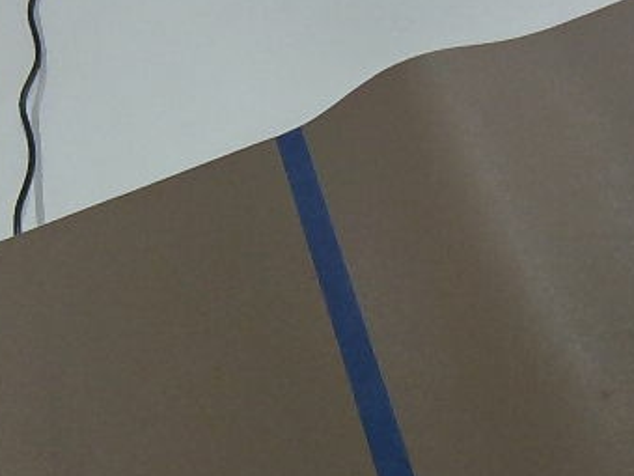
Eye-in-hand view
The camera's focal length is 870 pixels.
- What's the z-distance of pixel (536, 383) from the camera?
- about 24.2 cm
- Verify: pixel (441, 152) has smaller depth from the camera than pixel (109, 178).
- yes
- Where along the depth axis is pixel (219, 211), counting from the camera?
- about 30.8 cm
